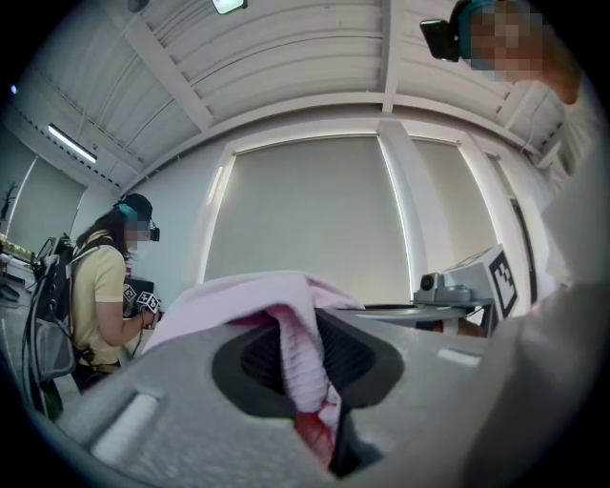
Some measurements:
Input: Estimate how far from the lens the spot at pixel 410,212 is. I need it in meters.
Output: Approx. 0.832 m
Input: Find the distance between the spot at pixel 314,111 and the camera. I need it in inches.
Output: Approx. 48.4 in
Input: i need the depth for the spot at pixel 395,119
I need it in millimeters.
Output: Approx. 1017 mm
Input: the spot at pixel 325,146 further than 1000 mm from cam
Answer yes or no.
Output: Yes
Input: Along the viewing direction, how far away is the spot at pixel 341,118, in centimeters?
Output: Approx. 111.3 cm
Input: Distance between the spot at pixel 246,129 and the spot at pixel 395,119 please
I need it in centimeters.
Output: Approx. 160.6 cm
